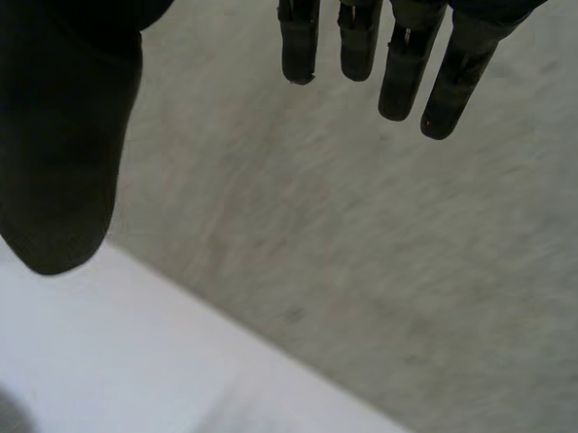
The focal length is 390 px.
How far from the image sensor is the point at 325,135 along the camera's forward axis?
2.105ft

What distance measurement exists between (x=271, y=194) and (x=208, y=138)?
0.510 feet

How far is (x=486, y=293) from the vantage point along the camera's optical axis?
0.594m

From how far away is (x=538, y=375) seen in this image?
0.583 metres

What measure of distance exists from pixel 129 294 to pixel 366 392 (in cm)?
42.2

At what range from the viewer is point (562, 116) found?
1.832ft

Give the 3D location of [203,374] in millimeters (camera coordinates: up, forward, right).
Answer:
(-213, 515, -115)

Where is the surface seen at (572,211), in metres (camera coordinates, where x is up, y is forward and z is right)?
(0.007, 0.561, 0.414)

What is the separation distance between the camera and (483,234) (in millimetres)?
592

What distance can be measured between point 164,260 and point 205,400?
0.315 m

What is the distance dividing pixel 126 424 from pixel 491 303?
527 mm

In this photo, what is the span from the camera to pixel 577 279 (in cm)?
56.4

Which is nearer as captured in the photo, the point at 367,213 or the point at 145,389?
the point at 145,389

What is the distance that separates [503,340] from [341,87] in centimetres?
47.4

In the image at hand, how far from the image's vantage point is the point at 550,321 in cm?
57.5

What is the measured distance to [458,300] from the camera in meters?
0.604

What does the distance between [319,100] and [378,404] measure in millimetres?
517

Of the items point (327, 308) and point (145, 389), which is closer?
point (145, 389)

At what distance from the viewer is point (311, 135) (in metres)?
0.647

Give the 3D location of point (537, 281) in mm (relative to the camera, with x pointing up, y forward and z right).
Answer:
(-98, 577, 373)

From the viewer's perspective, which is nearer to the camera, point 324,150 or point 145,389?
point 145,389
